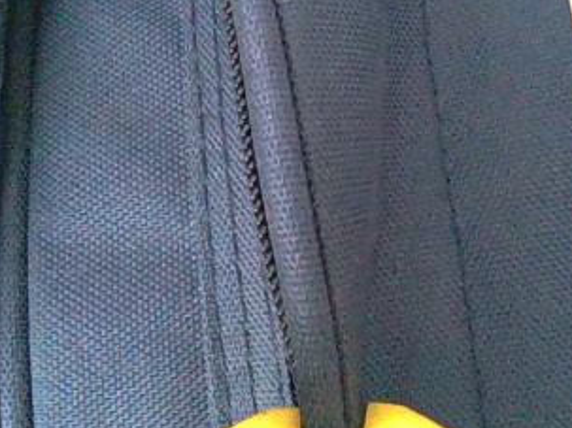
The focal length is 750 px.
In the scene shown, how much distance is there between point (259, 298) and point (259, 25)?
36 mm

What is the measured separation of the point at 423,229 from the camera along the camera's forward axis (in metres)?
0.115

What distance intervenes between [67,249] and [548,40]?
0.080m

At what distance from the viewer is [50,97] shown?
118 mm

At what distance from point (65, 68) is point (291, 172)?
0.159 ft

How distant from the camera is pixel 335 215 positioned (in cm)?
9.3

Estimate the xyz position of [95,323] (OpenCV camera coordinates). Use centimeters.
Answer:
(-2.8, 1.6, 11.2)

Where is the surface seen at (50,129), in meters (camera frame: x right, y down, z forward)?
(-0.037, -0.013, 0.117)

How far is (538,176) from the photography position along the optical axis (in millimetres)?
112

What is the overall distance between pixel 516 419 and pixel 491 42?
5.8 cm

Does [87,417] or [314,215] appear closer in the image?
[314,215]

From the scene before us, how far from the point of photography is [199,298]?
0.106m

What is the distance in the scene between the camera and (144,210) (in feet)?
0.362

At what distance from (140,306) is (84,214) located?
0.017 m

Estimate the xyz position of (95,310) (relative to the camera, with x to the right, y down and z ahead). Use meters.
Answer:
(-0.028, 0.014, 0.112)

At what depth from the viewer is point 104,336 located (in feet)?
0.366

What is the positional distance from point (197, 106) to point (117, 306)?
0.031m

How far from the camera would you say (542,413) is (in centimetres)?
11.3

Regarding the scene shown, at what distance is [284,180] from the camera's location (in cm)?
8.9

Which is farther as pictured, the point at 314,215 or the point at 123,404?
the point at 123,404
